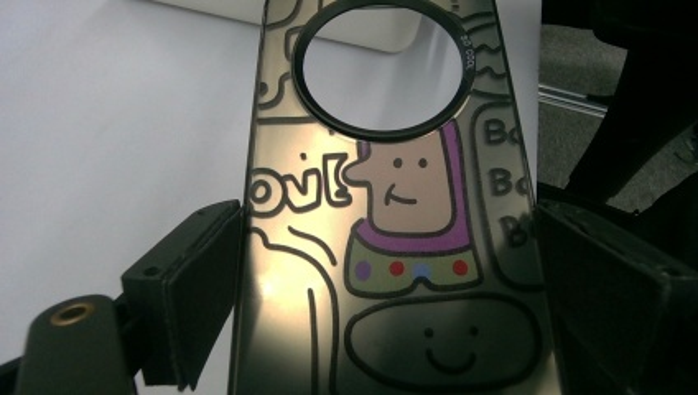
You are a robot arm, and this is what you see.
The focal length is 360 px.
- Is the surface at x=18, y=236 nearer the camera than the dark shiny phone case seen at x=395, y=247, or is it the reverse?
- The dark shiny phone case seen at x=395, y=247.
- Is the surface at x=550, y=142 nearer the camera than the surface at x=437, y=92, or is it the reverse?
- The surface at x=437, y=92.
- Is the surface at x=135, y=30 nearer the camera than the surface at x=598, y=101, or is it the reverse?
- The surface at x=135, y=30.
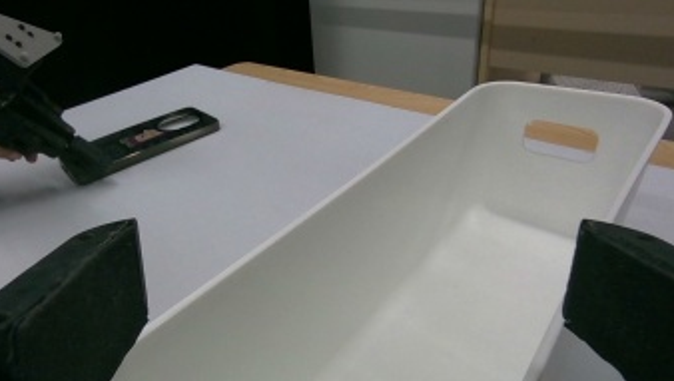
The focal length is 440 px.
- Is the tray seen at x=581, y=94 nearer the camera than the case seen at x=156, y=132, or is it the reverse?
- The tray.
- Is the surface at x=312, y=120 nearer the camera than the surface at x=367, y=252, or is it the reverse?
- The surface at x=367, y=252.
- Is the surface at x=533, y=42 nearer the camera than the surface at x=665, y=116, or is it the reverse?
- The surface at x=665, y=116.
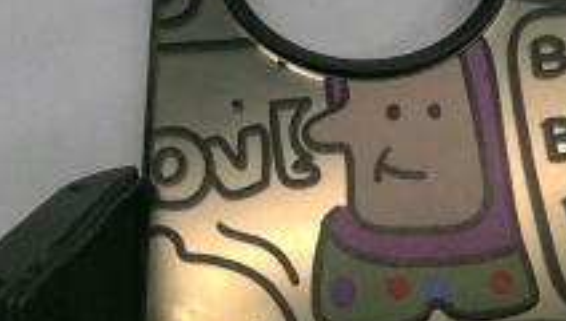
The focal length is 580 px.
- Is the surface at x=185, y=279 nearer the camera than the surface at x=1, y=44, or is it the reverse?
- The surface at x=185, y=279.
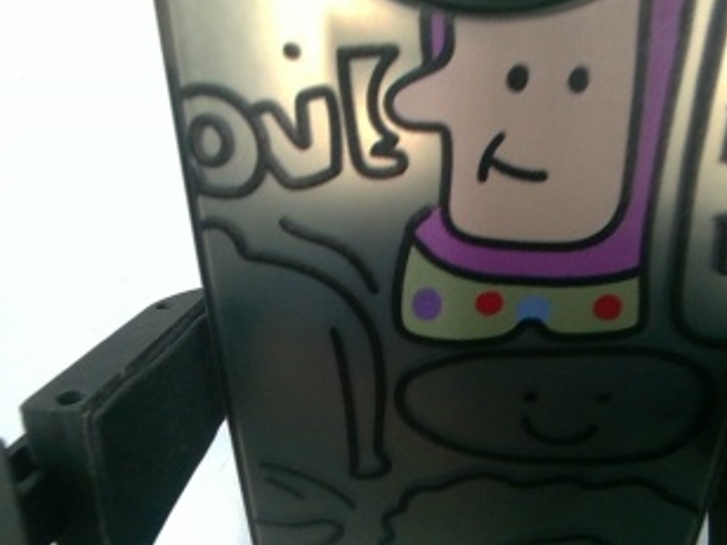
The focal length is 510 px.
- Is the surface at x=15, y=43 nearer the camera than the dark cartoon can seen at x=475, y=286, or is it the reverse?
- The dark cartoon can seen at x=475, y=286.
